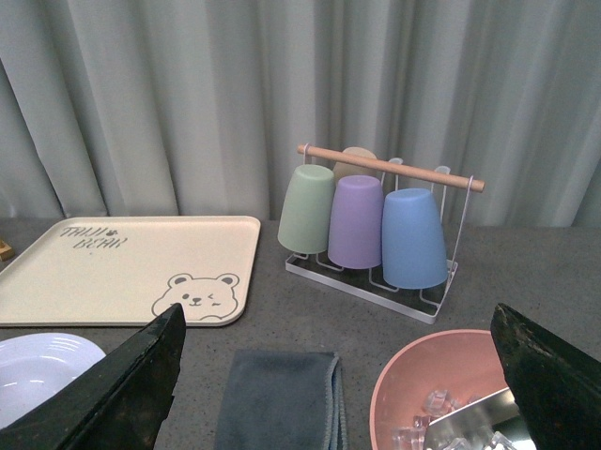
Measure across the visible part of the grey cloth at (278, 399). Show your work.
Real span ~ 12.2 cm
Opposite edges: (222, 399), (343, 399)
Span in the image = 343 - 222 = 121 px
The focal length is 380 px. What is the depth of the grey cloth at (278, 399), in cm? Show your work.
Depth = focal length * real span / span in the image = 380 * 12.2 / 121 = 38.3 cm
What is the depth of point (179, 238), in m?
0.663
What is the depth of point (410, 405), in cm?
32.8
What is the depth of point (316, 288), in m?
0.539
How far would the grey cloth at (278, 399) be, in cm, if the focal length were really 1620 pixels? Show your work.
Depth = focal length * real span / span in the image = 1620 * 12.2 / 121 = 163.3 cm
